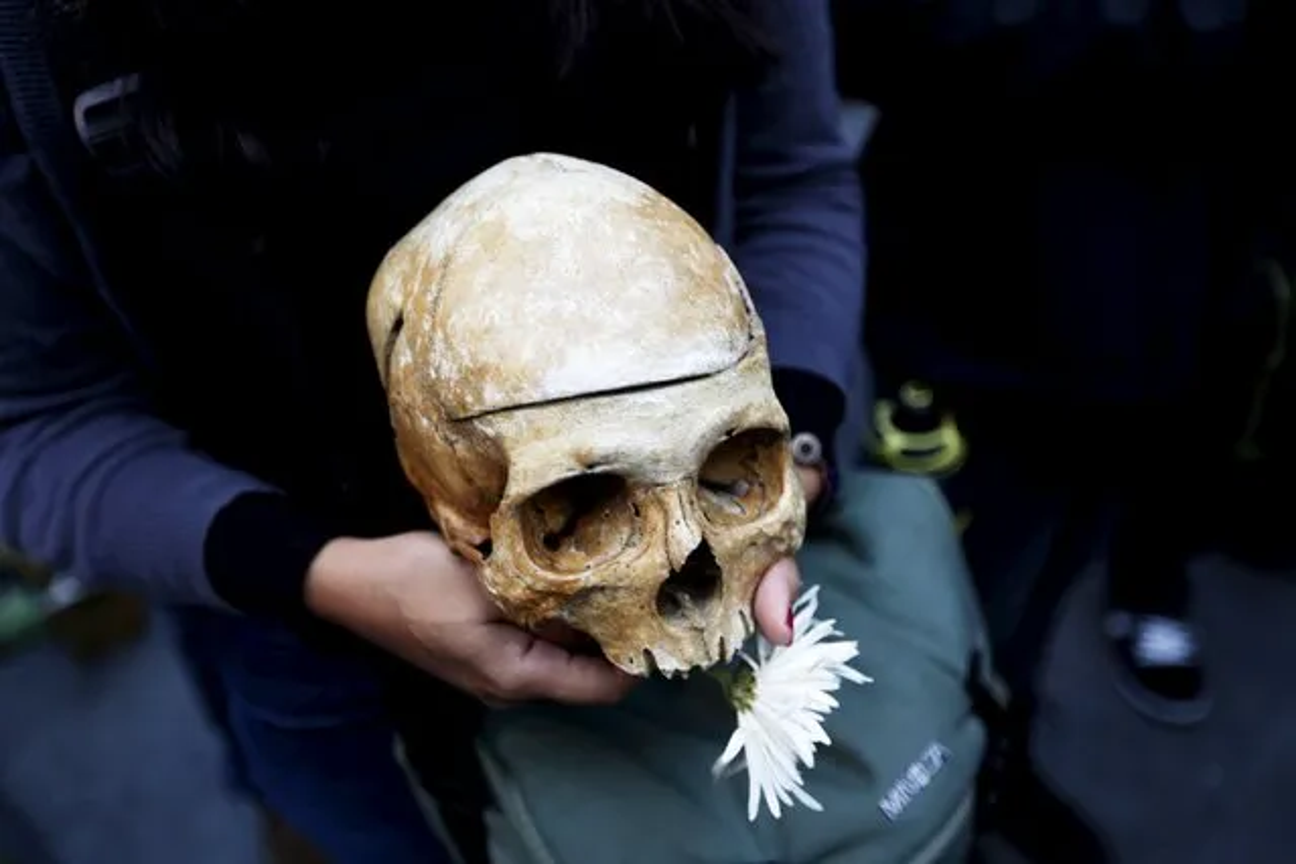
Of the dark sneaker seen at 1159,668 and pixel 593,457, the one nearer the lens is pixel 593,457.
From the lens, pixel 871,727 is about 46.0 inches away.
Pixel 437,242 is at a depth of 39.7 inches.
